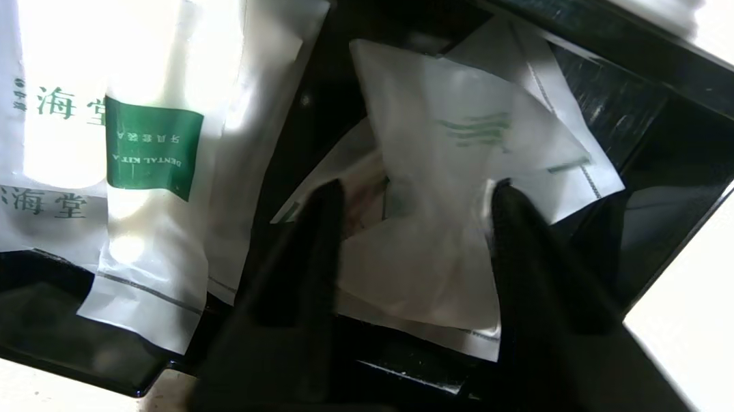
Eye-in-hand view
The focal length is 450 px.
estimated 3D distance, pixel (x=673, y=317) to pixel (x=50, y=218): 0.25 m
lens-to-pixel (x=22, y=302) distance: 0.16 m
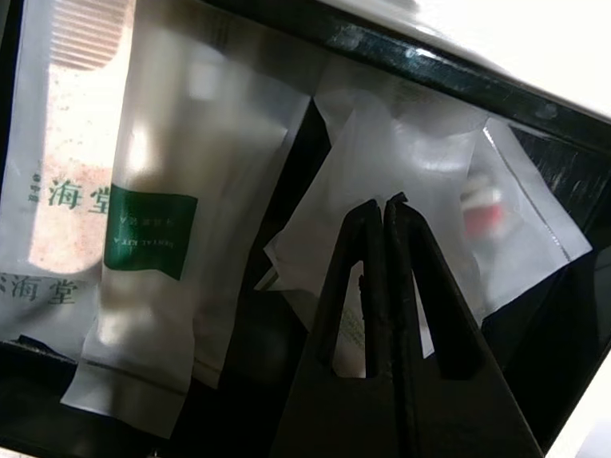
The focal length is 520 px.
estimated 3D distance, pixel (x=270, y=225) to pixel (x=527, y=309): 0.10 m
lens-to-pixel (x=527, y=309) distance: 0.18 m
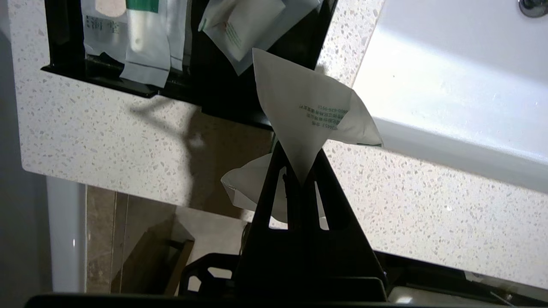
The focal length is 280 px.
estimated 3D distance, pixel (x=457, y=147) to pixel (x=154, y=117): 0.40 m
lens-to-pixel (x=457, y=128) distance: 0.42 m
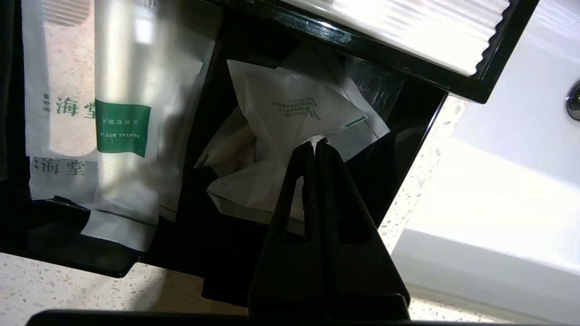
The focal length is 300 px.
estimated 3D distance, pixel (x=389, y=79) to pixel (x=490, y=294): 0.25 m
lens-to-pixel (x=490, y=294) distance: 0.29 m
